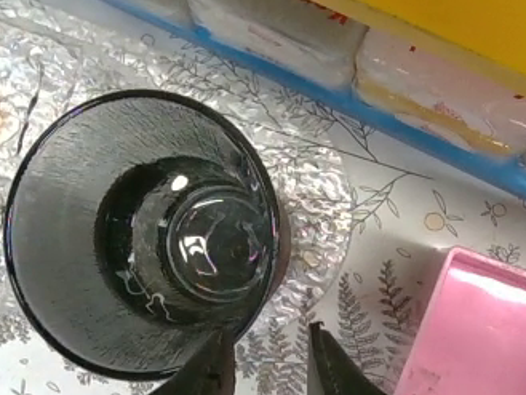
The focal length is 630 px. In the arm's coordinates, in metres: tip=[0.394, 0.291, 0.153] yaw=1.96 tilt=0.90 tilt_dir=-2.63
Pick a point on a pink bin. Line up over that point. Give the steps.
Pink bin: pixel (525, 363)
Spot straight below the gripper: (322, 309)
Error right in the image ~ 0.087 m
Error up in the image ~ -0.022 m
Image right, in the arm's axes = (cos(yaw), sin(yaw)) = (cos(1.96), sin(1.96)) = (-0.379, 0.925)
Image up, in the arm's axes = (-sin(yaw), cos(yaw)) = (-0.925, -0.379)
Move = error right * image right + error up * image up = 0.087 * (-0.379, 0.925) + (-0.022) * (-0.925, -0.379) = (-0.013, 0.089) m
Goal = tip + move = (0.394, 0.291) + (-0.013, 0.089) = (0.381, 0.380) m
Length of the move = sqrt((-0.013)**2 + 0.089**2) = 0.090 m
Lined up already (within 0.02 m)? 0.090 >= 0.02, so no
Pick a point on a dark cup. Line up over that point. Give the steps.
Dark cup: pixel (149, 232)
Spot straight below the gripper: (322, 309)
Error right in the image ~ -0.064 m
Error up in the image ~ 0.033 m
Image right, in the arm's axes = (cos(yaw), sin(yaw)) = (cos(1.96), sin(1.96)) = (-0.379, 0.925)
Image up, in the arm's axes = (-sin(yaw), cos(yaw)) = (-0.925, -0.379)
Move = error right * image right + error up * image up = -0.064 * (-0.379, 0.925) + 0.033 * (-0.925, -0.379) = (-0.006, -0.072) m
Goal = tip + move = (0.394, 0.291) + (-0.006, -0.072) = (0.388, 0.219) m
Length of the move = sqrt((-0.006)**2 + (-0.072)**2) = 0.072 m
Lined up already (within 0.02 m)? 0.072 >= 0.02, so no
